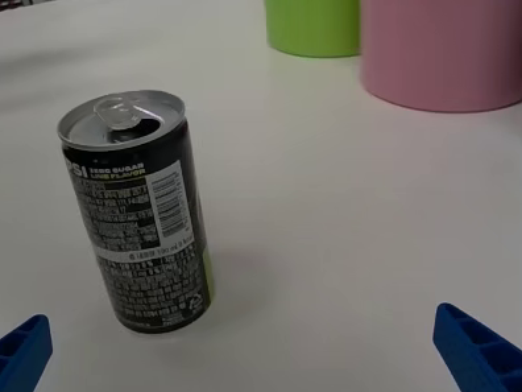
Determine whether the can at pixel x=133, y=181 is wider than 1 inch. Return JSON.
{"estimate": true}

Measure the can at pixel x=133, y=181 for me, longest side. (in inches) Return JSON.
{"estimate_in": 4.4}

